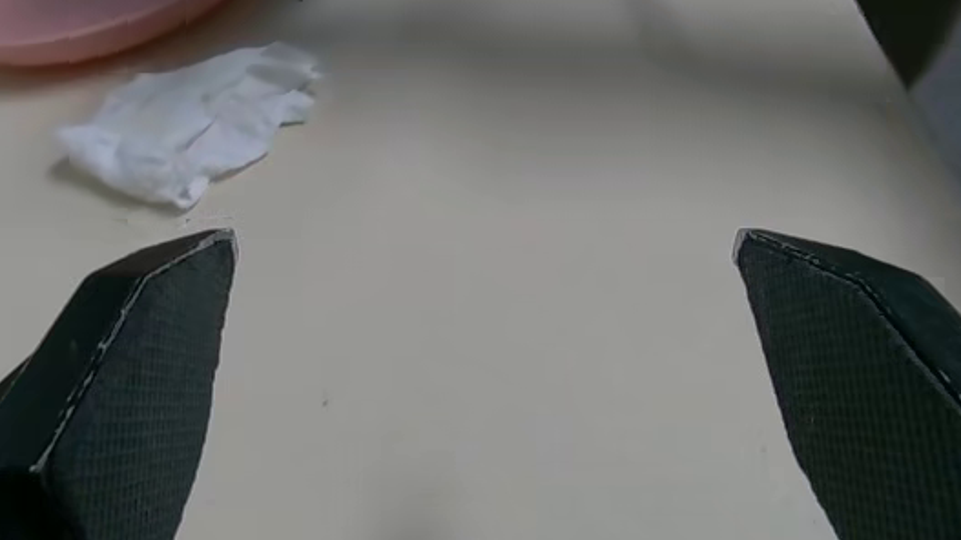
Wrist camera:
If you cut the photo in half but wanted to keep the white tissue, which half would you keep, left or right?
left
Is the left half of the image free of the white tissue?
no
